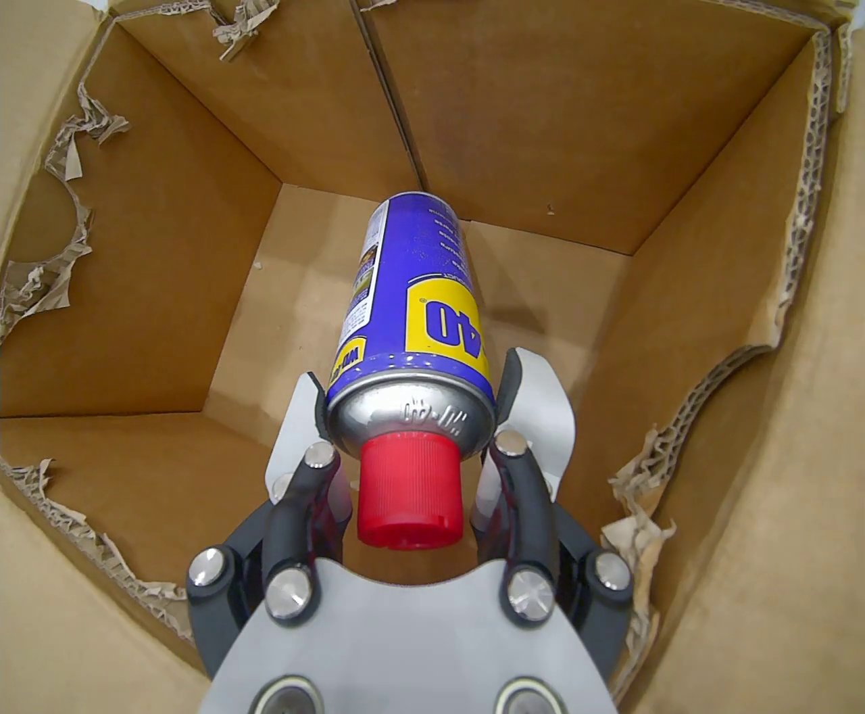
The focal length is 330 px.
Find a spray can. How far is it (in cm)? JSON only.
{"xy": [409, 393], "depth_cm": 9.8}
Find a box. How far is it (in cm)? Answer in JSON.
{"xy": [640, 172], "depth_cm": 14.6}
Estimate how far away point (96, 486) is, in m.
0.152
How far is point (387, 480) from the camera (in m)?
0.093
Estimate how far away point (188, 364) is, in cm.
25.3
